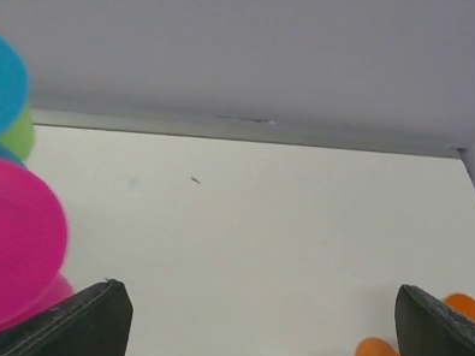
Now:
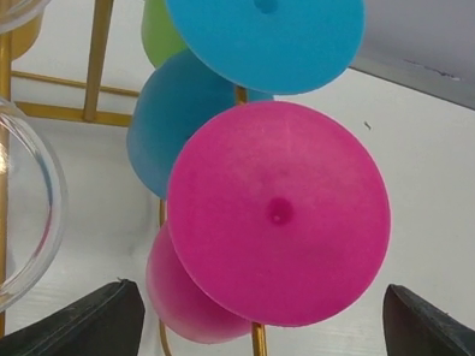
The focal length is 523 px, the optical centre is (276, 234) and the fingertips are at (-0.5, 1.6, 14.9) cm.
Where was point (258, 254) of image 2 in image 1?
out of view
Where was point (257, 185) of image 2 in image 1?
out of view
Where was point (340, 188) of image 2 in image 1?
[22, 214]
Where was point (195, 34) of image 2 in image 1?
out of view
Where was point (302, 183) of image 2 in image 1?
out of view
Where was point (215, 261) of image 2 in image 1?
out of view
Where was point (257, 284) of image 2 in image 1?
out of view
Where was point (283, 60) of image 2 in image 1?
out of view
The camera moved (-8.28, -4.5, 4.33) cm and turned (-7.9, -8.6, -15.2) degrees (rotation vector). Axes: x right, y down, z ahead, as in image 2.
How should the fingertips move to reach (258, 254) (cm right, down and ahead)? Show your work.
Match in image 1: out of view, so can't triangulate
Depth ~ 16.4 cm
Right of the camera = (x - centre x) * depth / focal length = (258 - 276) * 16.4 / 523 = -0.6 cm
Down from the camera = (y - centre y) * depth / focal length = (254 - 234) * 16.4 / 523 = 0.6 cm
Offset = (right, down, depth) - fingertips = (-0.6, 0.6, 16.4) - (-0.5, 1.6, 14.9) = (-0.1, -1.0, 1.5) cm
Between the fingers? no
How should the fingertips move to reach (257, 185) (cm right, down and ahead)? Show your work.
Match in image 1: out of view, so can't triangulate
Depth ~ 16.8 cm
Right of the camera = (x - centre x) * depth / focal length = (257 - 276) * 16.8 / 523 = -0.6 cm
Down from the camera = (y - centre y) * depth / focal length = (185 - 234) * 16.8 / 523 = -1.6 cm
Offset = (right, down, depth) - fingertips = (-0.6, -1.6, 16.8) - (-0.5, 1.6, 14.9) = (-0.1, -3.2, 1.9) cm
Between the fingers? no
